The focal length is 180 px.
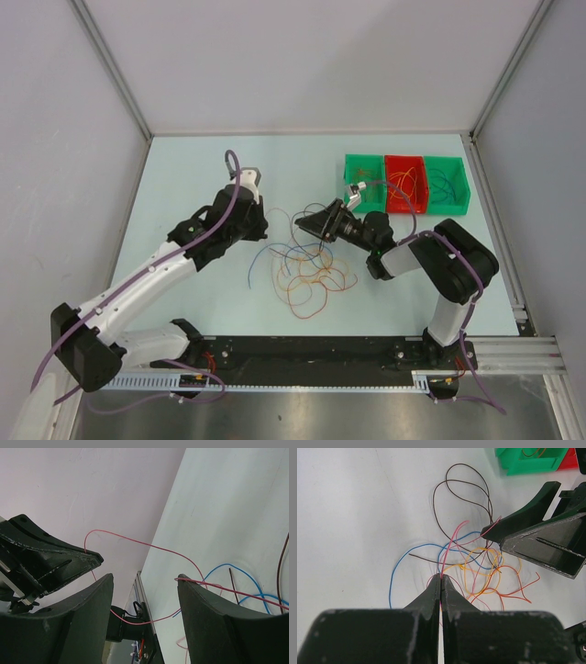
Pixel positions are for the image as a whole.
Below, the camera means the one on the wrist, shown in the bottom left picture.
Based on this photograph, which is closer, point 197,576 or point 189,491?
point 197,576

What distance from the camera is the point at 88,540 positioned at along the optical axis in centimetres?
72.5

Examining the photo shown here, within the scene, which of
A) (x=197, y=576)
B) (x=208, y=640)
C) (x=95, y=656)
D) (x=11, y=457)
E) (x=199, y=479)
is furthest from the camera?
(x=11, y=457)

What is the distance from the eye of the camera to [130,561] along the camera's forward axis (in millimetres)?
782

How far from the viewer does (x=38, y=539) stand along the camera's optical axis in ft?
0.717

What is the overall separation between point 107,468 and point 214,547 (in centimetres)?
51.7

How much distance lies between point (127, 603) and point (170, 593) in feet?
1.474

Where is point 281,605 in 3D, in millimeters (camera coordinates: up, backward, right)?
(-50, -180, 140)

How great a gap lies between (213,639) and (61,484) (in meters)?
0.721

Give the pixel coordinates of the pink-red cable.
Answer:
(155,546)

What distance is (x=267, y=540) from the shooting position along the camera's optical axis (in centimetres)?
21.6

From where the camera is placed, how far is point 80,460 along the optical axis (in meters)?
0.616

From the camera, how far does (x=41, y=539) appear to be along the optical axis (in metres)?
0.218

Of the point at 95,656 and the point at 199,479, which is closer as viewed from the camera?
the point at 95,656

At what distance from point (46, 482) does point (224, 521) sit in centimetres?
62.4

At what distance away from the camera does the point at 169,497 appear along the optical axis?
63.4 centimetres

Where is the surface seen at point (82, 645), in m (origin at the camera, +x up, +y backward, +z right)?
(-0.039, -0.077, -0.028)

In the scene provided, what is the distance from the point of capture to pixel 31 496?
2.083 feet
